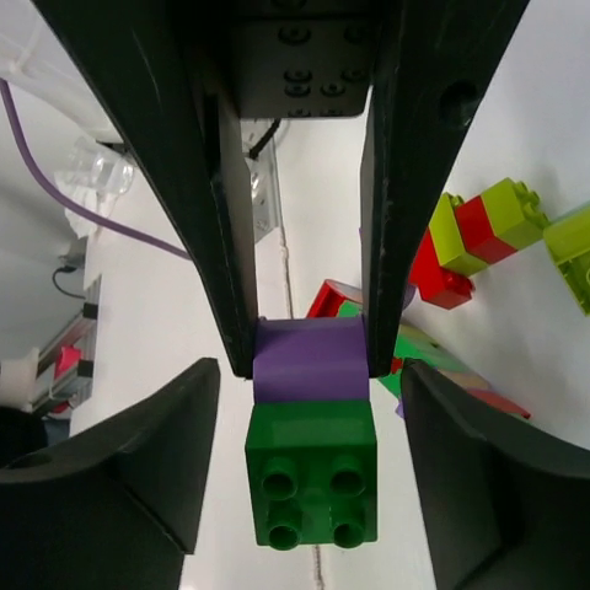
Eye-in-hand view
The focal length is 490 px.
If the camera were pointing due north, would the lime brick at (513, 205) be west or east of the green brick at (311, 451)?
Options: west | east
east
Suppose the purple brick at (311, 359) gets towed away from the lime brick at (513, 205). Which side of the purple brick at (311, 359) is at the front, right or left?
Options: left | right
left
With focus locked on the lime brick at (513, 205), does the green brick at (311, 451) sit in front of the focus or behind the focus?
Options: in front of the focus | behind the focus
in front of the focus
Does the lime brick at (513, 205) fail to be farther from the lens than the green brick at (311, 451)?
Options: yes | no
no
